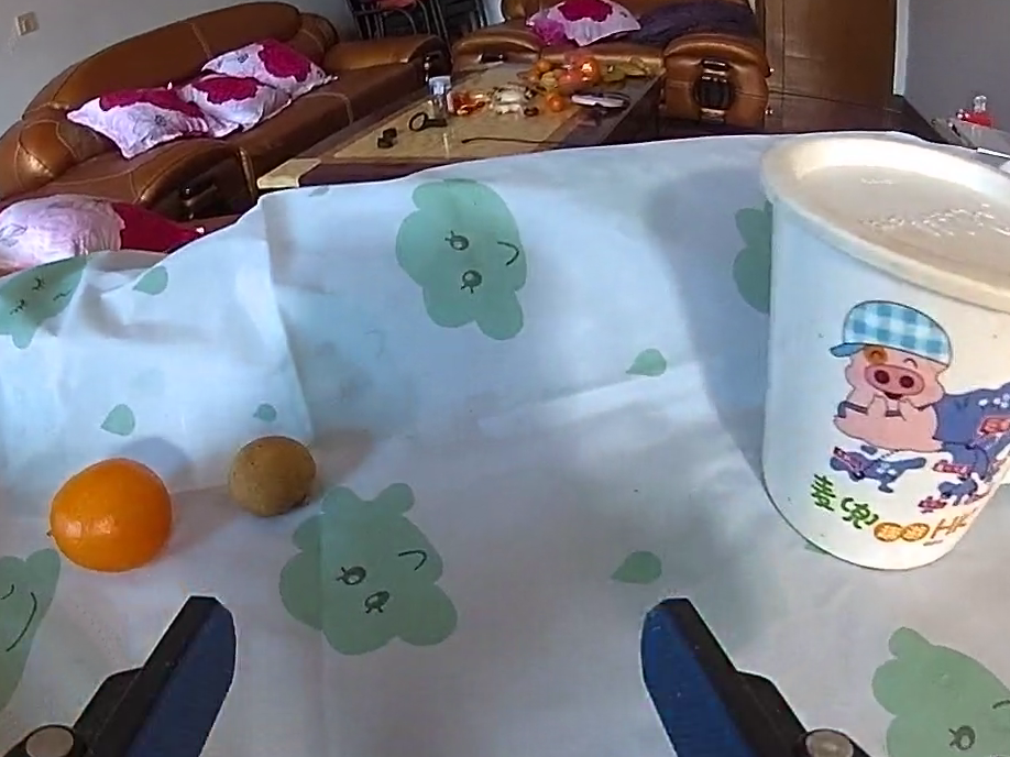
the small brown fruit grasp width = 2.8 cm
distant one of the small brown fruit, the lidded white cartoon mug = The small brown fruit
